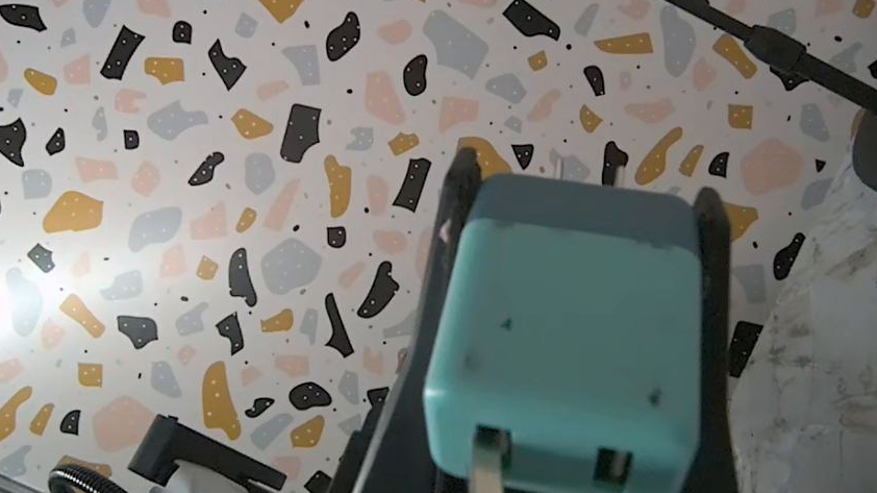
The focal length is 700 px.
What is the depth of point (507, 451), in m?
0.11
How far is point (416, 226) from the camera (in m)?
0.72
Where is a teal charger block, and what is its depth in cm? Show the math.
Position in the image: (564, 356)
Edges: (438, 323), (700, 360)
Size in pixels = sqrt((700 - 438)**2 + (360 - 323)**2) = 265 px
Real size ~ 4.0 cm
Distance = focal length * real size / size in pixels = 700 * 4.0 / 265 = 10.6 cm
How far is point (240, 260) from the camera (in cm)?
71.6
